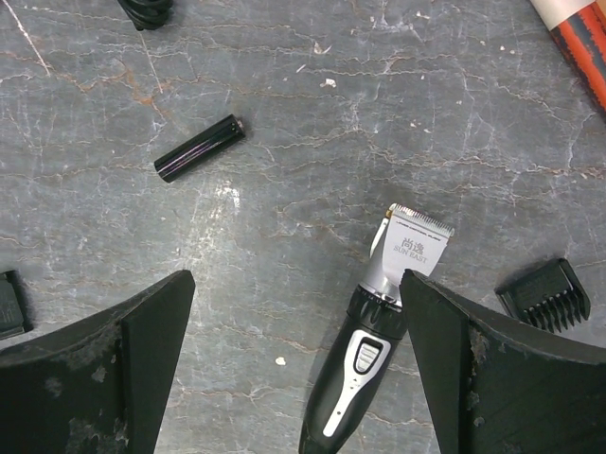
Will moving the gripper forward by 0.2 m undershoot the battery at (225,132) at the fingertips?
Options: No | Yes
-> No
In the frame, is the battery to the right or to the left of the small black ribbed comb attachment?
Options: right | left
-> left
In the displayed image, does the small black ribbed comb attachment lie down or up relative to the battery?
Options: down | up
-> down
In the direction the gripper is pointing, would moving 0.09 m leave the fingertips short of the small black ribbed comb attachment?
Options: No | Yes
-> No
